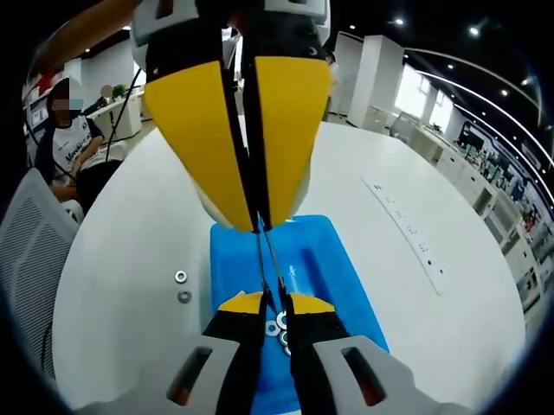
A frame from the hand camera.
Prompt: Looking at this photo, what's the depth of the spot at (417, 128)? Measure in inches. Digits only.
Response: 76.7

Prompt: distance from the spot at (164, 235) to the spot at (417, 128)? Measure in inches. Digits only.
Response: 122.7

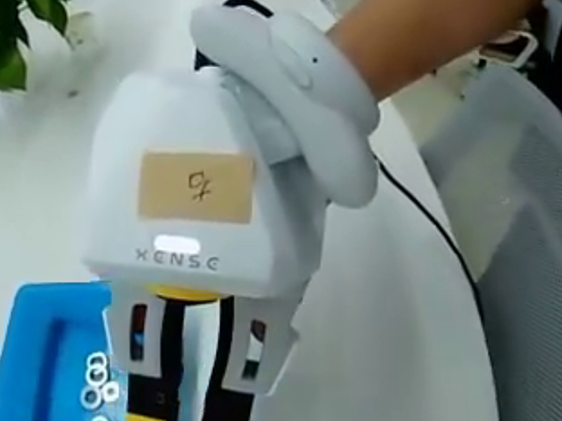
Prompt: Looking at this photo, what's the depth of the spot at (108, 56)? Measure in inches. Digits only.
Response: 24.5

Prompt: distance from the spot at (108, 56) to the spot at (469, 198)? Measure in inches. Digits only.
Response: 24.8

